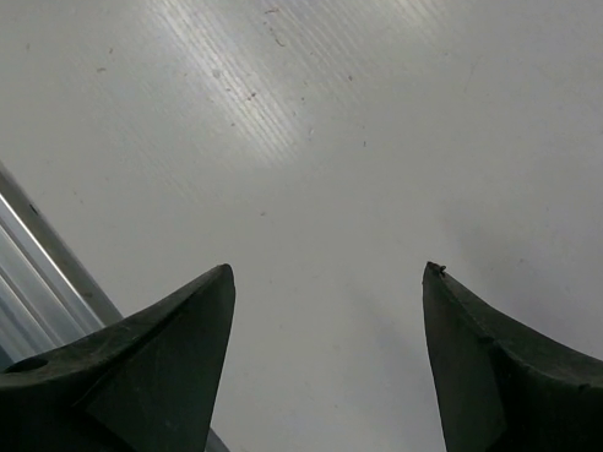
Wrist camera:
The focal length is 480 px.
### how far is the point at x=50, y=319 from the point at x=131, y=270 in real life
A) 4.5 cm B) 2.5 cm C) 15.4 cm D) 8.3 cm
D

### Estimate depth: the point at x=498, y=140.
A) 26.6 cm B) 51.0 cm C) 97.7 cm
A

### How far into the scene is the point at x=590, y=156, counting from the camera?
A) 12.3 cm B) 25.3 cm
B

